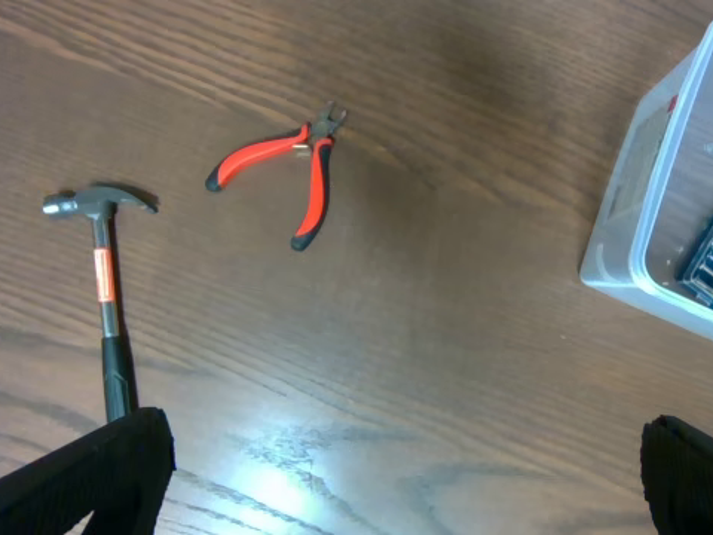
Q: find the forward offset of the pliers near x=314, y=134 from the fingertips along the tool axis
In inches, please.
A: 11.3 inches.
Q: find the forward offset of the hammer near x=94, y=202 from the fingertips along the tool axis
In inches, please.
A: 9.4 inches.
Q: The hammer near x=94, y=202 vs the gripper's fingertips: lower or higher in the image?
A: In the image, the hammer near x=94, y=202 appears higher than the gripper's fingertips.
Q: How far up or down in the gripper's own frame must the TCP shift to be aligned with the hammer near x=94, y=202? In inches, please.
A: Shift 1.2 inches down.
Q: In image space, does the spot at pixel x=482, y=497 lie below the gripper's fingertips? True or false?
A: True.
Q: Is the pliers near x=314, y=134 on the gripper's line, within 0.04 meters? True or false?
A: False
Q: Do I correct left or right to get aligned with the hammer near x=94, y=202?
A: Pretty sure it's left.
